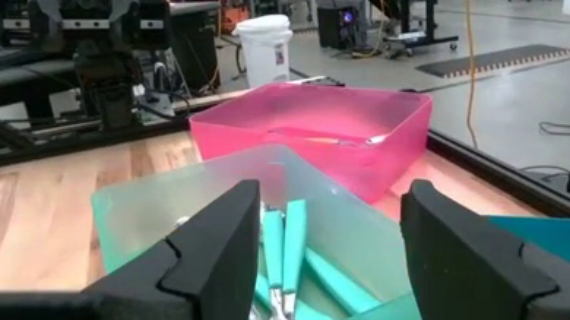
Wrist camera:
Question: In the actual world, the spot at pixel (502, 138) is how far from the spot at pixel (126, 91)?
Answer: Close to 253 cm.

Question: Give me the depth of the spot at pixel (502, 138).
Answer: Roughly 274 cm from the viewpoint.

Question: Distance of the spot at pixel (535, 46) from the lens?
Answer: The camera is 445 cm from the spot at pixel (535, 46).

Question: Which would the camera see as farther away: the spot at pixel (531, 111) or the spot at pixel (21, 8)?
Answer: Farther: the spot at pixel (531, 111)

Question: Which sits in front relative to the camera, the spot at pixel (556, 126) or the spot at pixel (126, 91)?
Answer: That would be the spot at pixel (126, 91).

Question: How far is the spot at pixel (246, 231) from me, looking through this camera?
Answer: The camera is 9 cm from the spot at pixel (246, 231).

